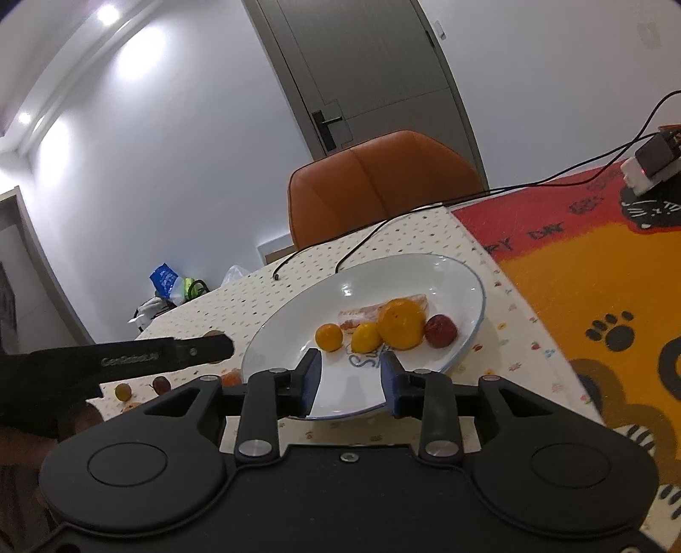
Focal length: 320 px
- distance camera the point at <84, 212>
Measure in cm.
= 177.8
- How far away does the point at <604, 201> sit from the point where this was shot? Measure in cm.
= 33.3
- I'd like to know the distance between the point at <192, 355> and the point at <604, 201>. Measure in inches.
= 19.9
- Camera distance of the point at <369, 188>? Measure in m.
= 0.750
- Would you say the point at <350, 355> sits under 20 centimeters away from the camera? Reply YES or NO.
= NO.
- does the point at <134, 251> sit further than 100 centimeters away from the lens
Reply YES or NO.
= YES.
